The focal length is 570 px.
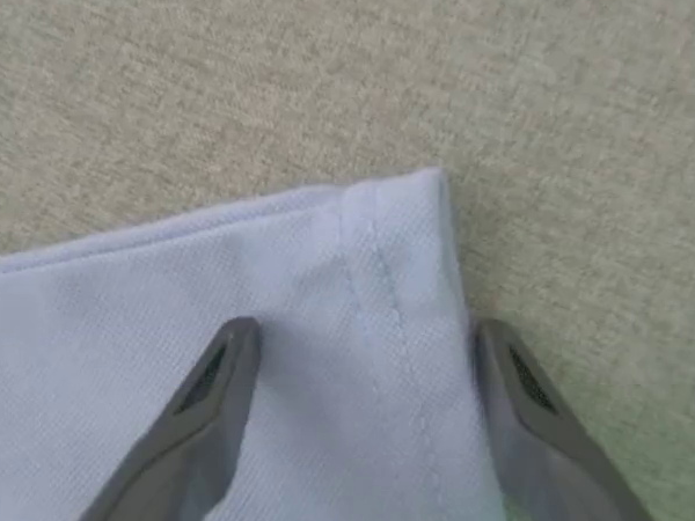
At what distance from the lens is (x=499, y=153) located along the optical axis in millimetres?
107

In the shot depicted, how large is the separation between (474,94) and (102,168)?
0.08 metres

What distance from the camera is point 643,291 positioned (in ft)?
0.33

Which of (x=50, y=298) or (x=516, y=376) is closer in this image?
(x=516, y=376)

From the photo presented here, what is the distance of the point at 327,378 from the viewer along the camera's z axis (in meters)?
0.10

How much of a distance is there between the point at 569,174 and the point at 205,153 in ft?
0.23

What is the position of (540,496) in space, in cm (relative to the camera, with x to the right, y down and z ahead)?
(2.5, 3.1, 7.5)

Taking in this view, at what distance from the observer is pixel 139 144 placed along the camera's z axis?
119 millimetres

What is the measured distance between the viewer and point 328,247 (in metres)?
0.10

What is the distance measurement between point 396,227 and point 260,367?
35 mm

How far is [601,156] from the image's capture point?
104 millimetres

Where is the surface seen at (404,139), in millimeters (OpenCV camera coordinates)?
(11, -23, 110)

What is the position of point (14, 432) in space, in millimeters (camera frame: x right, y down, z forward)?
(-63, 33, 110)

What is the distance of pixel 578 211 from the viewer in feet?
0.34

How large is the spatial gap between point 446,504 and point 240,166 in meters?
0.07

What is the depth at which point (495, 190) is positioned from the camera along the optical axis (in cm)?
10.6

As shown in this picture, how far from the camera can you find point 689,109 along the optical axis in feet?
0.34

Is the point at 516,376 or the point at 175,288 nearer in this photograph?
the point at 516,376

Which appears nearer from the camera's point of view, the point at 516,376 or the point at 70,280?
the point at 516,376

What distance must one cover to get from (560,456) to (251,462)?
55mm

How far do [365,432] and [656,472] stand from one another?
0.05 m
